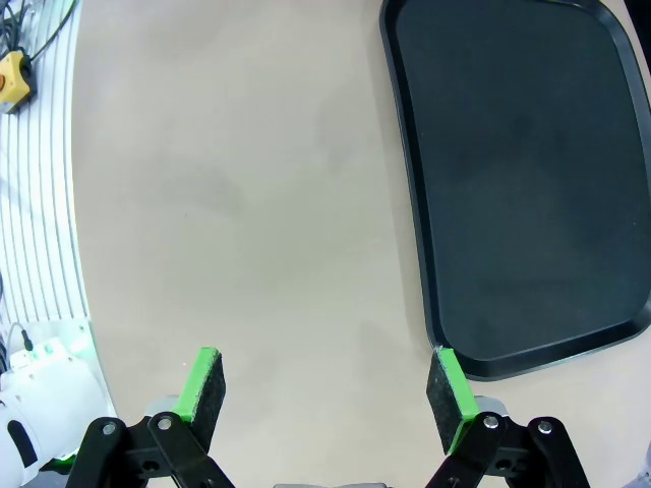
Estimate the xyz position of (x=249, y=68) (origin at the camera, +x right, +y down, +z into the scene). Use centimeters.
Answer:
(-6.4, -15.1, 27.1)

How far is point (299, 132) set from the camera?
275mm

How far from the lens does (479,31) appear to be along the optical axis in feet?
0.837

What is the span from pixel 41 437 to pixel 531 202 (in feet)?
1.917

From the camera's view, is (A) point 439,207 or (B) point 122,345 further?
(B) point 122,345

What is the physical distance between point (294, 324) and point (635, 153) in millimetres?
360

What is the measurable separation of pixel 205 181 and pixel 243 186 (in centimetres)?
3.3

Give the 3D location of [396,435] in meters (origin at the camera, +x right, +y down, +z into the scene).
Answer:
(0.061, 0.162, 0.294)

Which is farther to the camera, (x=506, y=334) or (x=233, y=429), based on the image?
(x=233, y=429)

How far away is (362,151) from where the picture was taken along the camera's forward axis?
0.274 m

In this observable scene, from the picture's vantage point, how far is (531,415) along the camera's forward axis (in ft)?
0.941

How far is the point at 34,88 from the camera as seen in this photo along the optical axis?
421 millimetres

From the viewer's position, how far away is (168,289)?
0.292 metres

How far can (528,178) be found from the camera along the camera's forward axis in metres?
0.265

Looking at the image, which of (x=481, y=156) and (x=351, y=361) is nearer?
(x=481, y=156)

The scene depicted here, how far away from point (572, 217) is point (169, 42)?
0.386m

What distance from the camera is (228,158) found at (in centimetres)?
27.9

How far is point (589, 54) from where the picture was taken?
9.79 inches

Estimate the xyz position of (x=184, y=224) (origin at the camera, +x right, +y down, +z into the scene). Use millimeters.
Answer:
(-117, -23, 286)

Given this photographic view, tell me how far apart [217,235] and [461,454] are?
25.0 centimetres

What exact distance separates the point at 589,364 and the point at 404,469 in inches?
8.07
